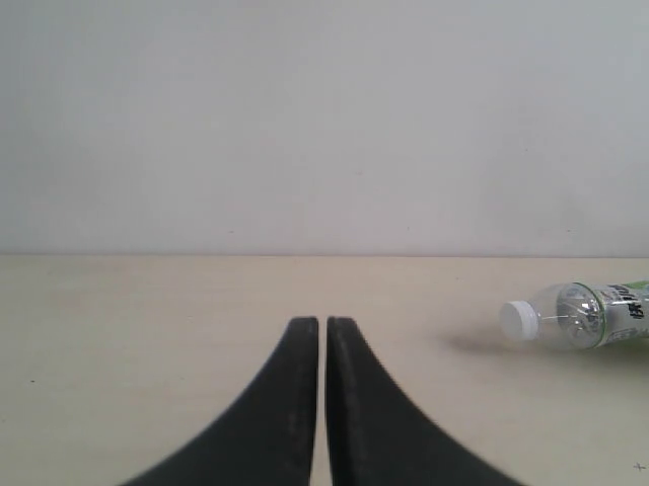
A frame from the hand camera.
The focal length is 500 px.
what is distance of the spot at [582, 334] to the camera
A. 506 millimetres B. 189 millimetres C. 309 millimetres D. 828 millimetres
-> A. 506 millimetres
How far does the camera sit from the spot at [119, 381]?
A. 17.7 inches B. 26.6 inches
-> A. 17.7 inches
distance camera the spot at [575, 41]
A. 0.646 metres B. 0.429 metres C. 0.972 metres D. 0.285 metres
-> A. 0.646 metres
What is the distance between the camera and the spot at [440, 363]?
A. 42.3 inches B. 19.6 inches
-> B. 19.6 inches
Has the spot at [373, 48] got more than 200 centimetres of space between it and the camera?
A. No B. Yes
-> A. No
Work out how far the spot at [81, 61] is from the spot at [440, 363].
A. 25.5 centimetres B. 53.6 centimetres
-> B. 53.6 centimetres
